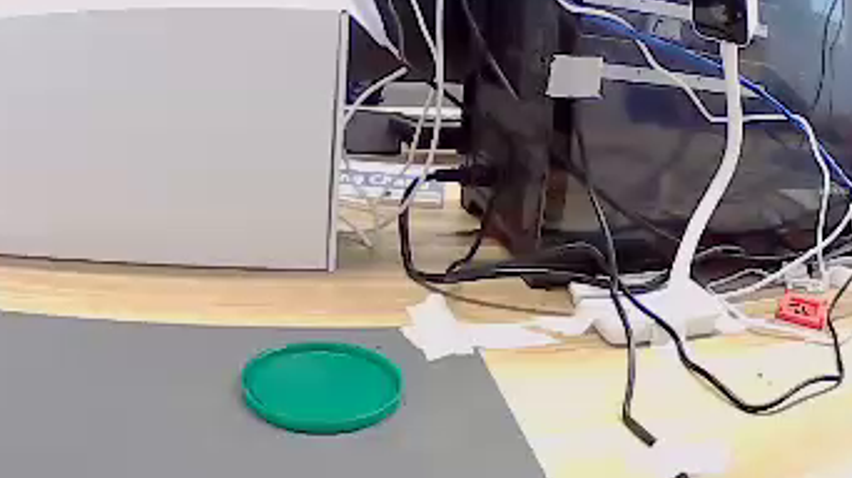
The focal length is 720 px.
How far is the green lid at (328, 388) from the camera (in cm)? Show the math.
Real span ≈ 8.5 cm
Opposite edges: (242, 388), (402, 388)
Span in pixels = 402 - 242 = 160 px
Depth = focal length * real span / span in pixels = 720 * 8.5 / 160 = 38.2 cm
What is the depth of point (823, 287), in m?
0.499
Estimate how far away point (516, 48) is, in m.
0.542
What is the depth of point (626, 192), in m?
0.525
